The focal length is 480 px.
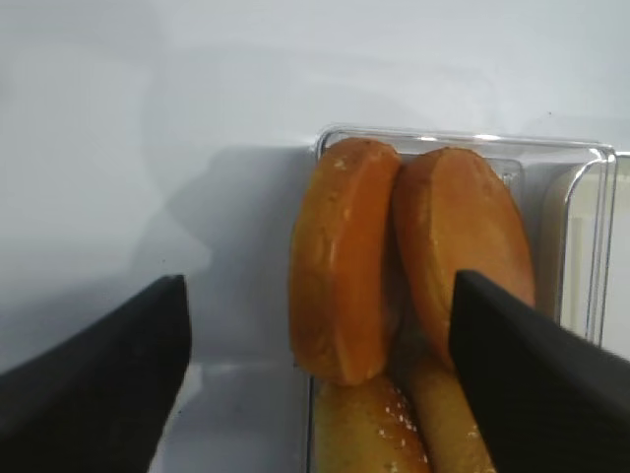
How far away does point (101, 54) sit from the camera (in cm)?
20.3

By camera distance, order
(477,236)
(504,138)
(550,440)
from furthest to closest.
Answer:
(504,138), (477,236), (550,440)

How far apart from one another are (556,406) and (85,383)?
7.0 centimetres

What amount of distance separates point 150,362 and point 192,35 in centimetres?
15.7

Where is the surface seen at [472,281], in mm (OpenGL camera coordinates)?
(36, -15, -111)

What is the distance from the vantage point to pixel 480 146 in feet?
0.814

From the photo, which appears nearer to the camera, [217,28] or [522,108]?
[217,28]

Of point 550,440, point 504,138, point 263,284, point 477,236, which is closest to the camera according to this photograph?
point 550,440

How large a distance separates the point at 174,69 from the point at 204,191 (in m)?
0.054

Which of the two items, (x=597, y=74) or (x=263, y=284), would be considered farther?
(x=597, y=74)

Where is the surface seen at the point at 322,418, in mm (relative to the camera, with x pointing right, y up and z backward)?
(2, -75, -178)

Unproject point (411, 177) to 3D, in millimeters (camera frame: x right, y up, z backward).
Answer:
(38, 14, -190)

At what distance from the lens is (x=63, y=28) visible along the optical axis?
0.651 ft

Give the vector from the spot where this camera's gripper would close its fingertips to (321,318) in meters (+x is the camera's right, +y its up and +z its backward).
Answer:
(0.001, -0.005, -0.029)

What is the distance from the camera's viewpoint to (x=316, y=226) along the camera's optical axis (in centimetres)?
15.1

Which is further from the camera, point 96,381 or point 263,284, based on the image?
point 263,284

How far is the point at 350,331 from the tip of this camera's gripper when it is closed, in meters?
0.041

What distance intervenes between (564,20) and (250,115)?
0.173 meters

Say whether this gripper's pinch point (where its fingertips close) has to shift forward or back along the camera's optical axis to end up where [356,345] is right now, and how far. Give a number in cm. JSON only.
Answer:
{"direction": "forward", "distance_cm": 4.4}

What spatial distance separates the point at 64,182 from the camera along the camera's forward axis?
20.3 cm

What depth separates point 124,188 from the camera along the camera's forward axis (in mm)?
209

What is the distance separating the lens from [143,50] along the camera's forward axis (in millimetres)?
206

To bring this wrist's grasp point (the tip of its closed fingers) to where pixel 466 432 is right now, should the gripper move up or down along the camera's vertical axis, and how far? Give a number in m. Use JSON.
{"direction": "down", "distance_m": 0.052}

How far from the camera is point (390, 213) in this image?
0.621 feet

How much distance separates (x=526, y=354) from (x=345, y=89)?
0.169 metres

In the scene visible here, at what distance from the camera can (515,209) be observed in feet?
0.767

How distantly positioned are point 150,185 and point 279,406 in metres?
0.120
